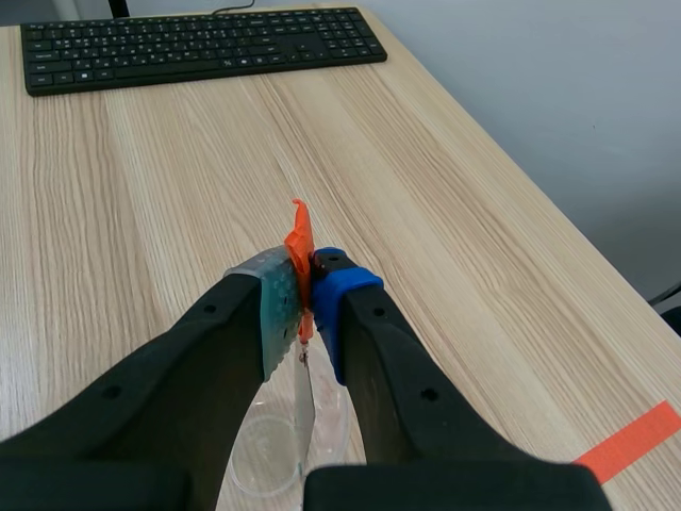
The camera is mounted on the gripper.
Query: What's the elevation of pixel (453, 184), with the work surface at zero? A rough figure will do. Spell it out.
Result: Zero inches
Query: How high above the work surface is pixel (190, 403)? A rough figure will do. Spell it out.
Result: Eight inches
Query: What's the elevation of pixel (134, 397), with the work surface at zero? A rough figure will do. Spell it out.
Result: Nine inches
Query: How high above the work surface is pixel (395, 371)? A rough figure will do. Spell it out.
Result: Nine inches
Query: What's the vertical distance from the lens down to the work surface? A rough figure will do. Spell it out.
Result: Twelve inches
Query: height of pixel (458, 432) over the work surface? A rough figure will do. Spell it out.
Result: Nine inches
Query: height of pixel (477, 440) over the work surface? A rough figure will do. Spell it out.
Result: Nine inches
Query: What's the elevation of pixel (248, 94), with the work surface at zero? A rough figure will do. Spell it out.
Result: Zero inches
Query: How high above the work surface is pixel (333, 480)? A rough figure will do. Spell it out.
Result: Ten inches
